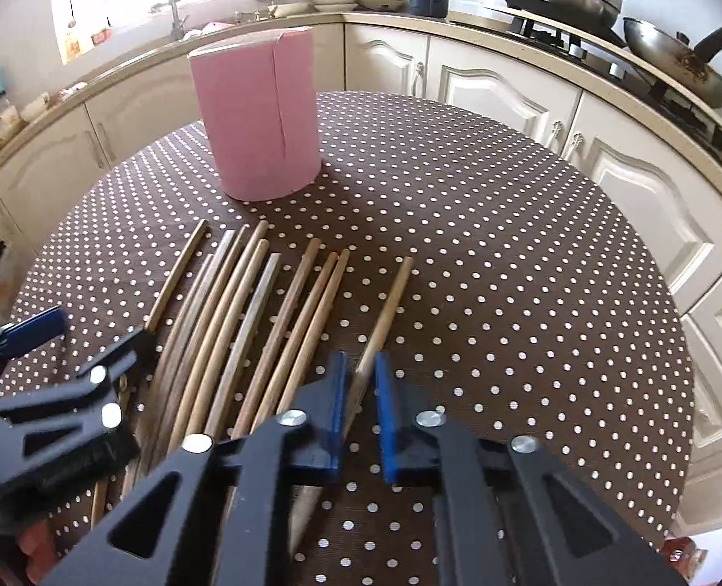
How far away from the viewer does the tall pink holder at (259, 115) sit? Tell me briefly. The camera is 153 millimetres from the tall pink holder at (259, 115).
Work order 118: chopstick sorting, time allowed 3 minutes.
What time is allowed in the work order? 3 minutes
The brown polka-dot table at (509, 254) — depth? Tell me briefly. 174 millimetres.
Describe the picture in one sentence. Gripper jaws reach toward a row of wooden sticks lying on a round table with a brown polka-dot cover, with a pink container behind them and kitchen cabinets around.
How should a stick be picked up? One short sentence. Close the jaws gently around its middle and lift it straight up.
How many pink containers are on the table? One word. One
